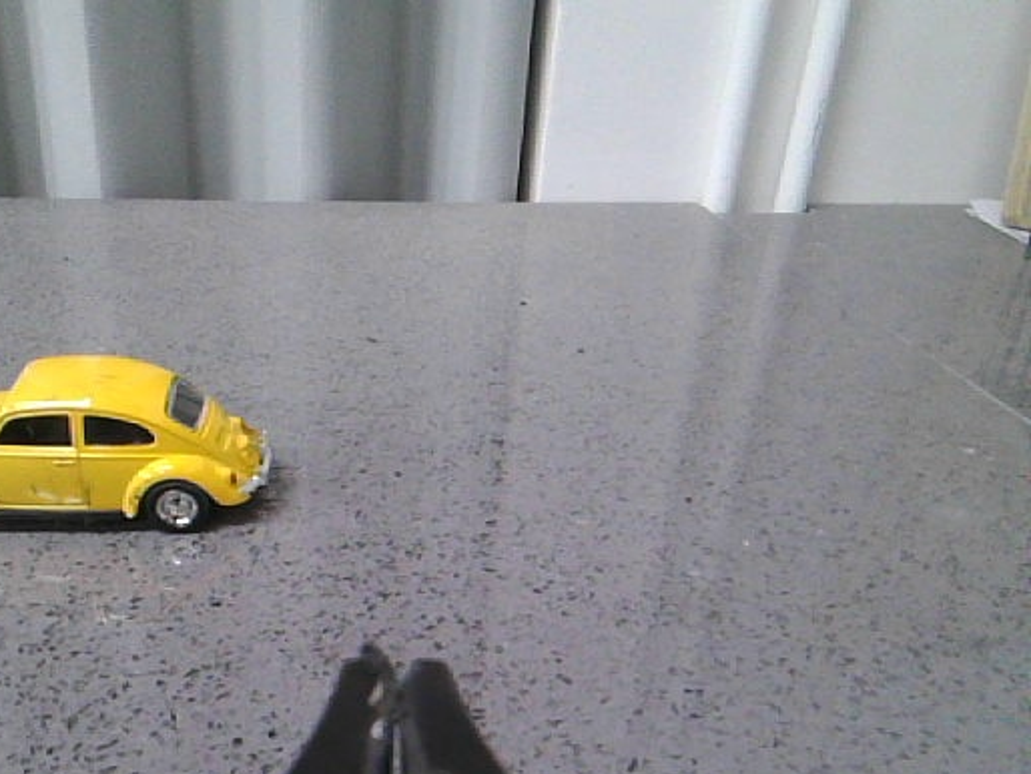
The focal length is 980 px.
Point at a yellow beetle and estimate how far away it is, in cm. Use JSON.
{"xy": [97, 432], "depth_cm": 27.4}
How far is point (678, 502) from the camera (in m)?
0.310
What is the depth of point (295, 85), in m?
0.602
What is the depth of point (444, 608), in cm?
25.8
